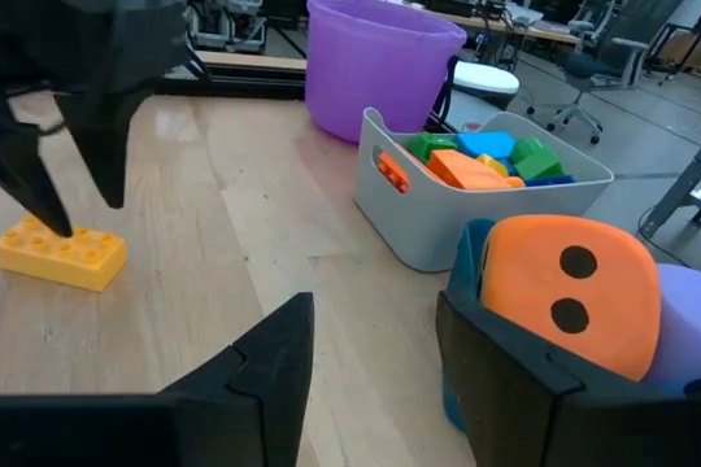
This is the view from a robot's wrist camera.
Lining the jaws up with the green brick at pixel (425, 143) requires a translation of 0.07 m to the right and 0.00 m up.
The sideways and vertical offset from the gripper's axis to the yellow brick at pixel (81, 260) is 0.16 m to the left and 0.04 m down.
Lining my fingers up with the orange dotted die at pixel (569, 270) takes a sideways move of 0.11 m to the right.
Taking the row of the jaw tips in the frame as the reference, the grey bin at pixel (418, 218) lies above it.
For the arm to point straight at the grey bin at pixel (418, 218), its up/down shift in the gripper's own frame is 0.04 m down.
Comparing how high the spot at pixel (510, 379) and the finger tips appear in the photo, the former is lower.
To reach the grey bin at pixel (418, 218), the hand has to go right.
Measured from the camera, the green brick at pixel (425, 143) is 0.37 m away.
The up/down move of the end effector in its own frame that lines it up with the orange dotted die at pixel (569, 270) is 0.03 m down.
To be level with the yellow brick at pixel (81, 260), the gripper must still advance 0.13 m.
